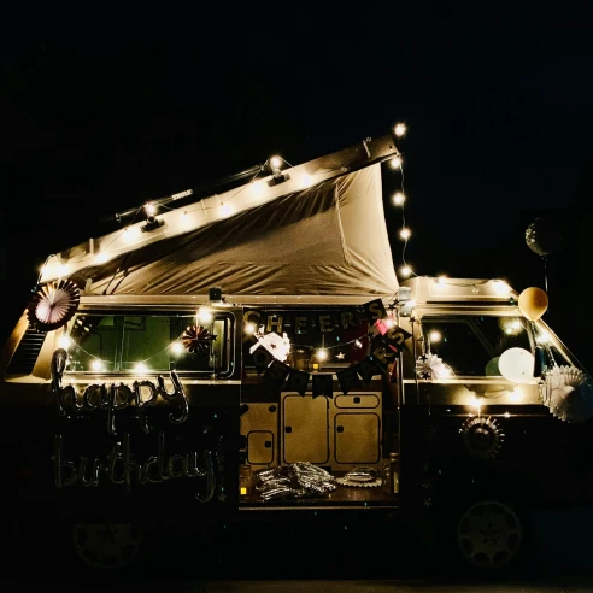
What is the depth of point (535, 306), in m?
5.863
